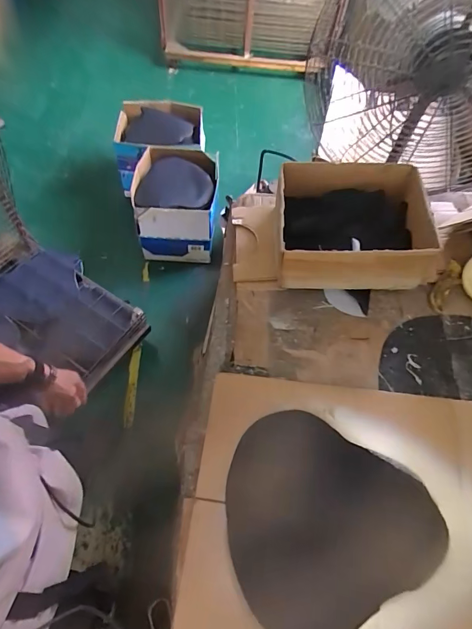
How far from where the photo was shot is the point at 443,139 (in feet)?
3.486

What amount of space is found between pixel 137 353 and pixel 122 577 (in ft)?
2.653

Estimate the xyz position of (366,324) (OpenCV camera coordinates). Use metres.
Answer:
(0.295, 0.023, 0.837)

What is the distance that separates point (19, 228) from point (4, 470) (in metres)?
1.546

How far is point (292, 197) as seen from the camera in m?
0.975

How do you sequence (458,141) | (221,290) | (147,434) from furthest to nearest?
1. (147,434)
2. (458,141)
3. (221,290)

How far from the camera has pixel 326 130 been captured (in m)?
1.120

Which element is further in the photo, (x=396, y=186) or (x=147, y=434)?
(x=147, y=434)

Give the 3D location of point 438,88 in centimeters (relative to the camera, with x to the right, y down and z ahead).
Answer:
(51.0, -57.1, 93.0)

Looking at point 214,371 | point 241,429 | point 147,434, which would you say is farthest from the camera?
point 147,434

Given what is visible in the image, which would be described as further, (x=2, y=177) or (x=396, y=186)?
(x=2, y=177)

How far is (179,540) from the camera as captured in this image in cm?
64.9

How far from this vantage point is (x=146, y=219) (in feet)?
5.491

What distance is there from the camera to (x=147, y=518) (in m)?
1.303

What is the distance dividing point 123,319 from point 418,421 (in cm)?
112.5

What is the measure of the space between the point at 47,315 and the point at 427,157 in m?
1.489

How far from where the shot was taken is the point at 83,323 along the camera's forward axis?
1.492 meters

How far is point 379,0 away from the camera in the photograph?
2.558 feet

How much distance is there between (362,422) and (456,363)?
26.7cm

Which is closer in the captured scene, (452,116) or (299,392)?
(299,392)

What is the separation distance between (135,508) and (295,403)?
906mm

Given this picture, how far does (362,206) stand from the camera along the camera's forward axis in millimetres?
901

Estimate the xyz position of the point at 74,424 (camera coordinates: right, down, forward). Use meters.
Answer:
(-0.639, 0.435, 1.457)
